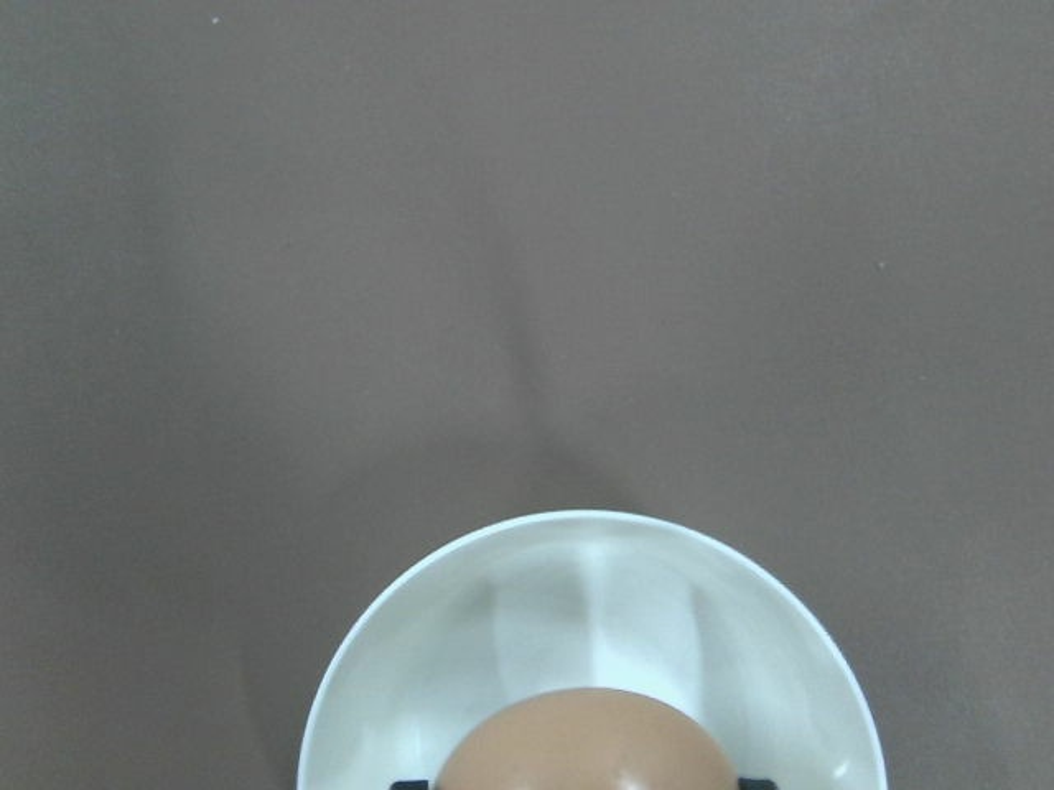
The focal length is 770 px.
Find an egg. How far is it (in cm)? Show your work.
Position in the image: (577, 739)
Edges: (465, 738), (712, 738)
Apparent size = 712 - 465 = 247 px
True size ≈ 5.0 cm
Distance from the camera = focal length * true size / apparent size = 770 * 5.0 / 247 = 15.6 cm
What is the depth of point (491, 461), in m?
0.208
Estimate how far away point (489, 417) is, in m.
0.209
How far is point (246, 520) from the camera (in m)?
0.210
